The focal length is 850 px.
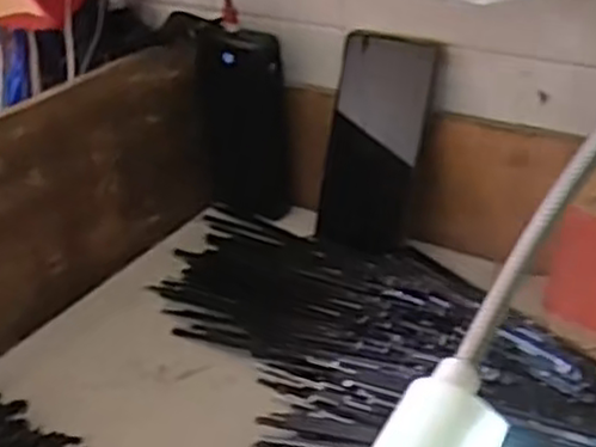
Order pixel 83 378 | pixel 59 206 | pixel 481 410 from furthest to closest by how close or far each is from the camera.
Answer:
pixel 59 206, pixel 83 378, pixel 481 410

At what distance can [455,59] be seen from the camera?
604 mm

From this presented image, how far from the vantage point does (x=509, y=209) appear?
612mm

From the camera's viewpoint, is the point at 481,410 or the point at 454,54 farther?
the point at 454,54

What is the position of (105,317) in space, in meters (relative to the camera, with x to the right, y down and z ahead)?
(-0.137, 0.067, 0.599)

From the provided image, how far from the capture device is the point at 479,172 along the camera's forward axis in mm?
613

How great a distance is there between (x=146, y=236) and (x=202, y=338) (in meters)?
0.134

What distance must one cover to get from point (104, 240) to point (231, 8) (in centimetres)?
20.1

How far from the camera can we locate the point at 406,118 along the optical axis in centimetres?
62.6

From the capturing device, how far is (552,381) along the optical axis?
0.506 m

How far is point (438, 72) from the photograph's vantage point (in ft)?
2.004

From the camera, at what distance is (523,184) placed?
1.966 ft

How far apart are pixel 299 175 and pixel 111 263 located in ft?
0.546

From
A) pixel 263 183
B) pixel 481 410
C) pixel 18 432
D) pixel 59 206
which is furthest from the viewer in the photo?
pixel 263 183

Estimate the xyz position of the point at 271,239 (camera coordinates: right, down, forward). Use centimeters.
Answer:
(-2.1, 1.3, 68.1)

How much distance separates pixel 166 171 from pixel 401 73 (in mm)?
208

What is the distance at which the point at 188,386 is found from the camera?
0.540m

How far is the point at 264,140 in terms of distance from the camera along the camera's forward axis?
688mm

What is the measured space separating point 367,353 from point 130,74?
0.912 feet

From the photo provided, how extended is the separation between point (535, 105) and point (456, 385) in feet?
1.441

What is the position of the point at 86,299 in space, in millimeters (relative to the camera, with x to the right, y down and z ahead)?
(-156, 56, 622)

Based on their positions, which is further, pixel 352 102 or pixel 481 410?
pixel 352 102

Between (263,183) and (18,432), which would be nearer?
(18,432)
